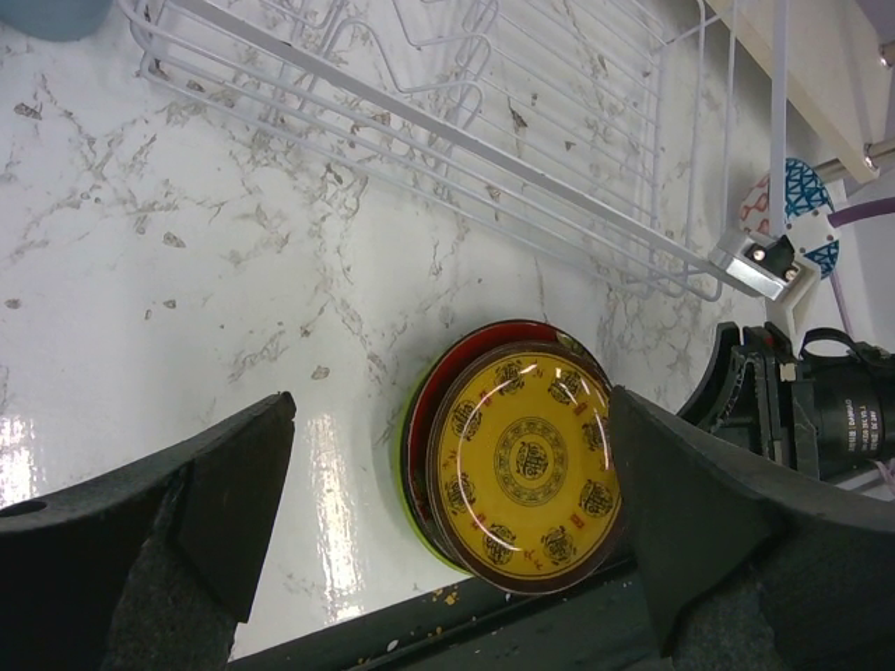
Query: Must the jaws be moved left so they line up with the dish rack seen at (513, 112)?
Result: nope
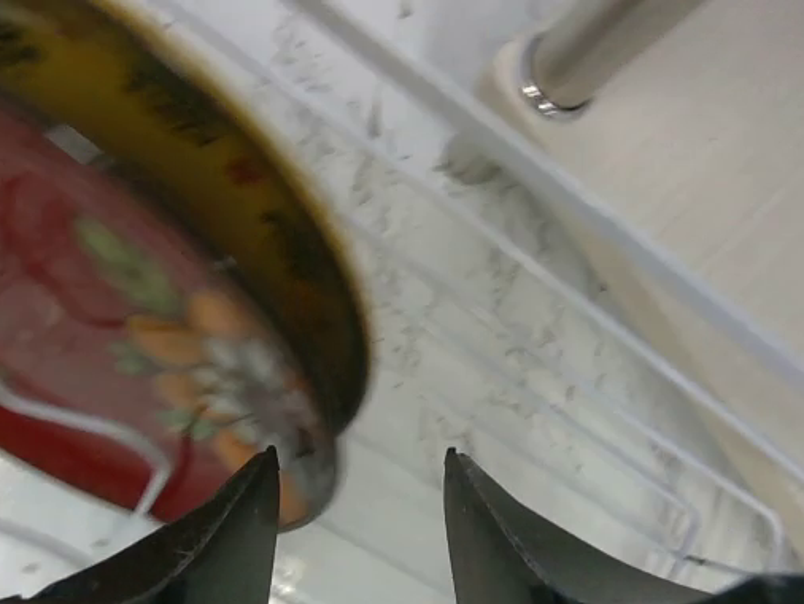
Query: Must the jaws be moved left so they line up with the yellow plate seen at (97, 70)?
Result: yep
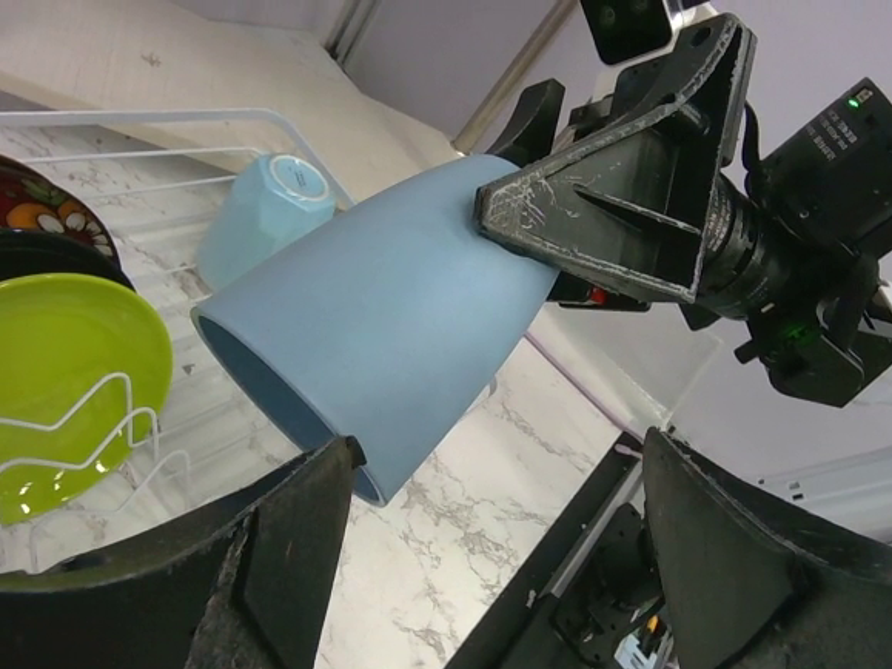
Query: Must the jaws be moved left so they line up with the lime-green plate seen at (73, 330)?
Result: yep
